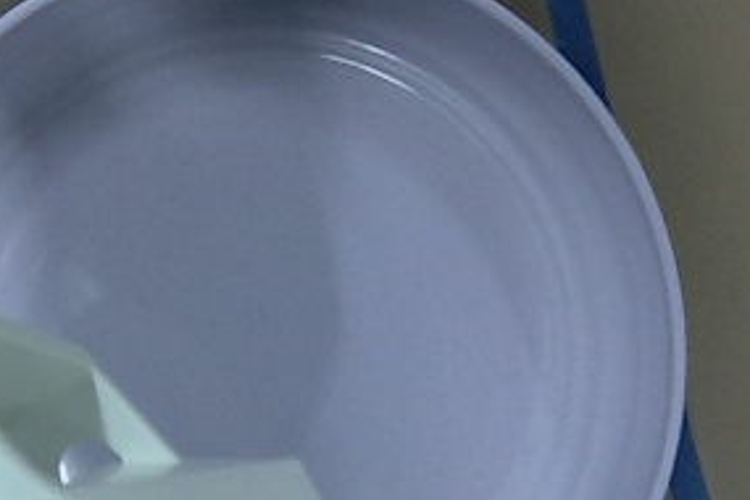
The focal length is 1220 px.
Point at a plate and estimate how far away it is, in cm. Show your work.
Position in the image: (282, 172)
Endpoints: (1, 19), (660, 499)
Apparent span = √((660 - 1)² + (499 - 19)²) = 815 px
Actual span ≈ 18.7 cm
Distance = focal length · actual span / apparent span = 1220 · 18.7 / 815 = 28.0 cm
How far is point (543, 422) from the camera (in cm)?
29.7
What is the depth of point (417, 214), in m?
0.287
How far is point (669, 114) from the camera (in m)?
0.295
